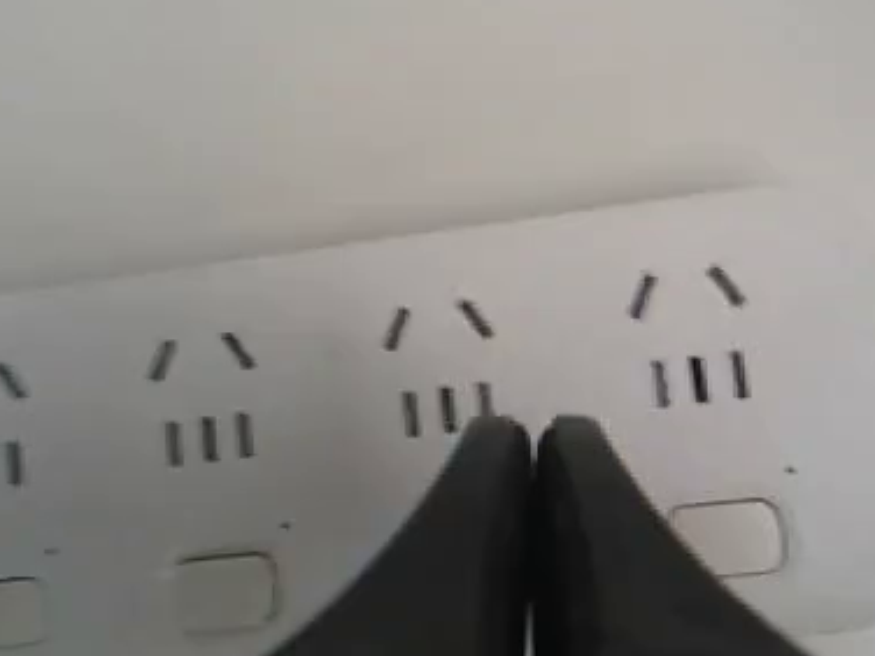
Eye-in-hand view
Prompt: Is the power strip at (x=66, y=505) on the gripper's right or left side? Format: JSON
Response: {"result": "left"}

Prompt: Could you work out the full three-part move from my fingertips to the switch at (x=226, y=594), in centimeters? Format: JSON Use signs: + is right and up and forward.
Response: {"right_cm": -5.0, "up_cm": -5.1, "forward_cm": 6.1}

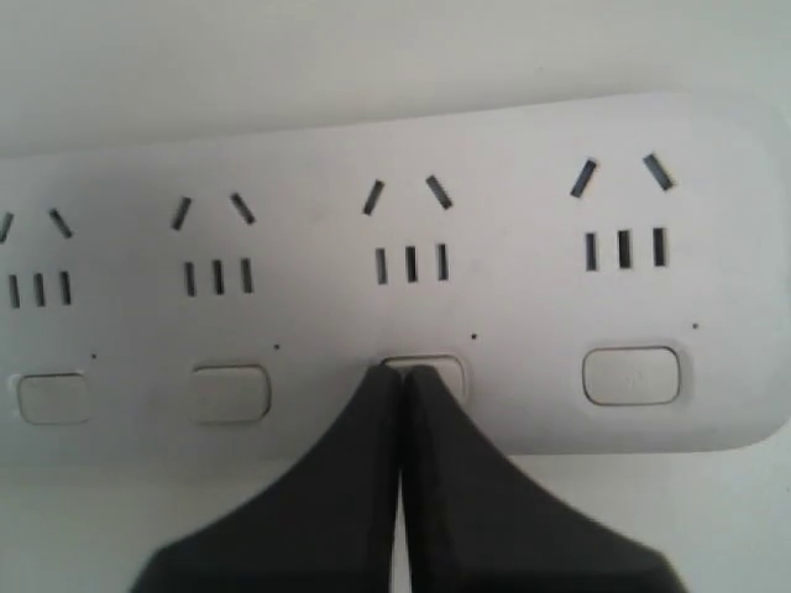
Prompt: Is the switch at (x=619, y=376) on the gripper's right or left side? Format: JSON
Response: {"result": "right"}

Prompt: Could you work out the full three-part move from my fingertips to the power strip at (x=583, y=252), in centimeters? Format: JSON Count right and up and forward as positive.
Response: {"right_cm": 3.5, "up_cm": 3.5, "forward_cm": 1.2}

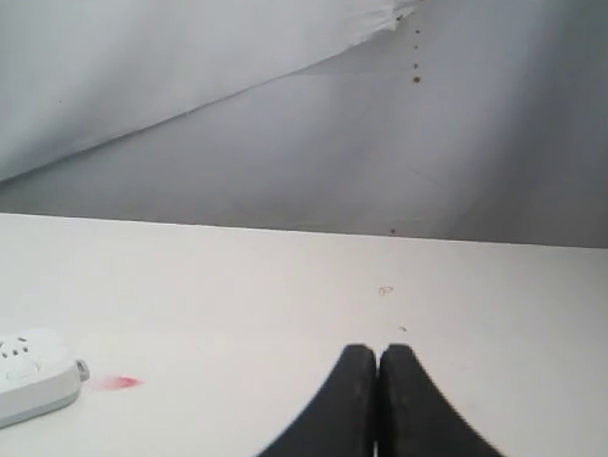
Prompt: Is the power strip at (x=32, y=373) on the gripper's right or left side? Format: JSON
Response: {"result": "left"}

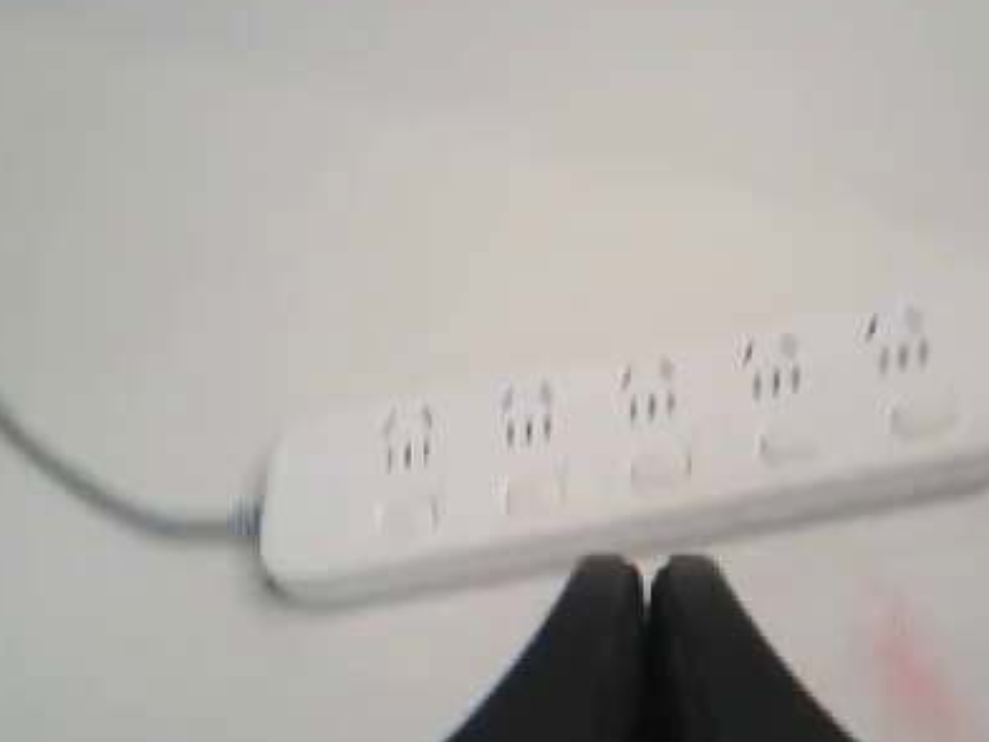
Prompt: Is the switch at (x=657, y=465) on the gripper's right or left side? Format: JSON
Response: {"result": "right"}

